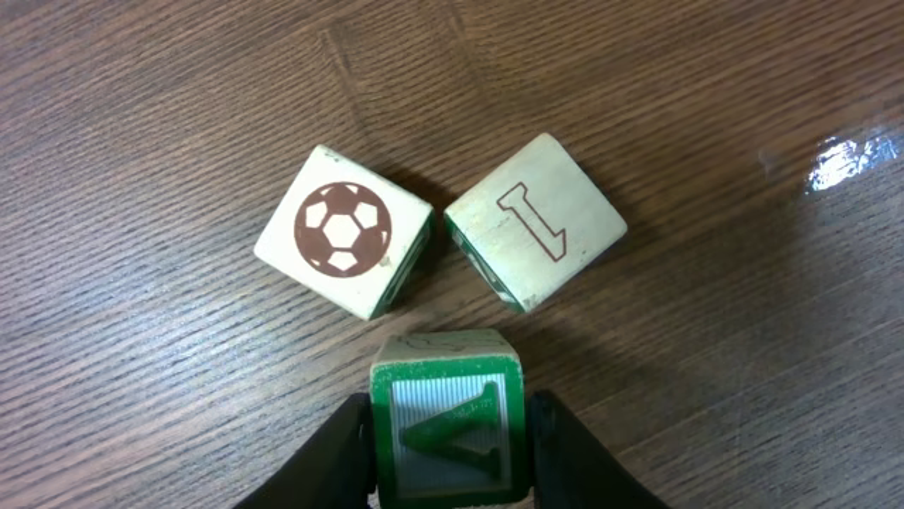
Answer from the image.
If a finger tracing straight across the picture must touch the small green-printed cube @ <534, 221> before the circle, does it start from the right or left?
A. right
B. left
=> A
Suppose the small green-printed cube @ <534, 221> is dragged straight away from the circle. Which way does it move in the camera's view, right or left?
A. left
B. right
=> B
